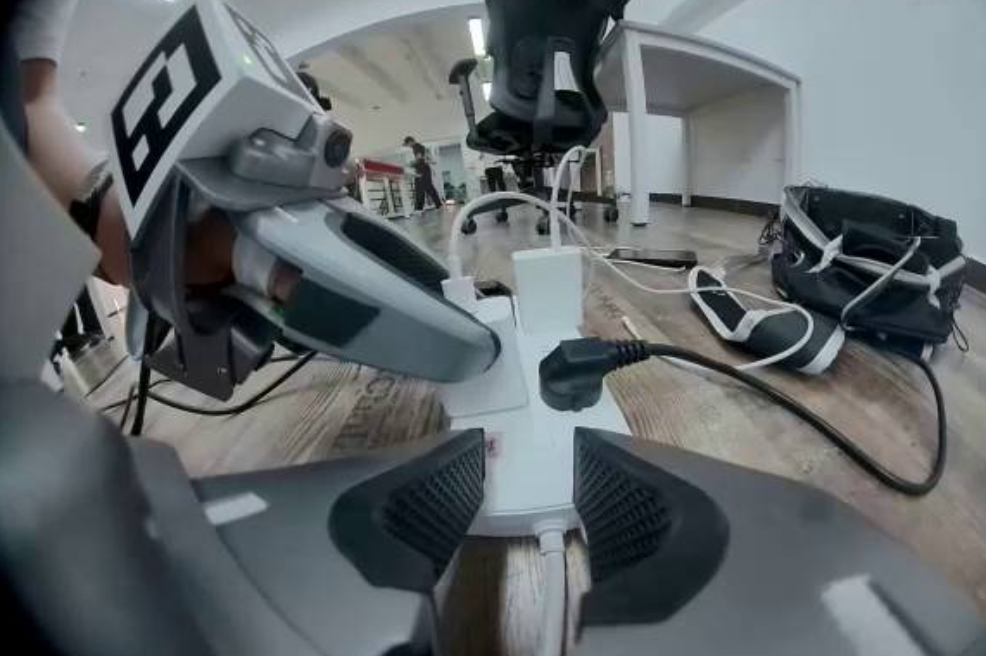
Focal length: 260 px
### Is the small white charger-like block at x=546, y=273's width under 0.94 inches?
No

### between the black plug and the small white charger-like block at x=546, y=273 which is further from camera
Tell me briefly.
The small white charger-like block, I'd say.

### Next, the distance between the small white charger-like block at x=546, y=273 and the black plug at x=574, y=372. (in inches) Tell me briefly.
Just about 3.4 inches.

